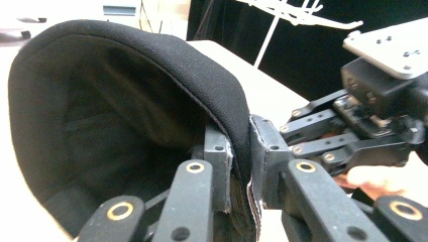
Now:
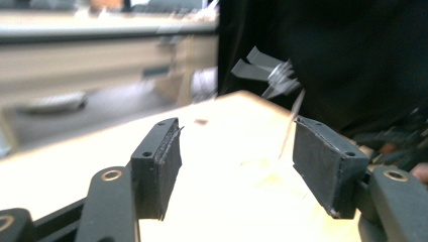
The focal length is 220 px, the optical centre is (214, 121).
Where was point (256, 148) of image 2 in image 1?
hidden
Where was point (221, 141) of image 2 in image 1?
hidden
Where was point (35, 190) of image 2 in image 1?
out of view
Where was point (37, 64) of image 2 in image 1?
out of view
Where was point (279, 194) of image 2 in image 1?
hidden
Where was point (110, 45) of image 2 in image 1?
out of view
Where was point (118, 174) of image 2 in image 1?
on the gripper
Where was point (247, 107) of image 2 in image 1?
[218, 53]
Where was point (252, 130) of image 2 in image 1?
hidden
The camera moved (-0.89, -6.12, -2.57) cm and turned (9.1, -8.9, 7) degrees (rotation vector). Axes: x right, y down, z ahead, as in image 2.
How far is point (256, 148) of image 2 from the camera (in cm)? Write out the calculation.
In image 1: hidden, so can't triangulate
Depth: about 51.4 cm
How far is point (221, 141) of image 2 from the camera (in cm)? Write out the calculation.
In image 1: hidden, so can't triangulate
Depth: about 52.8 cm
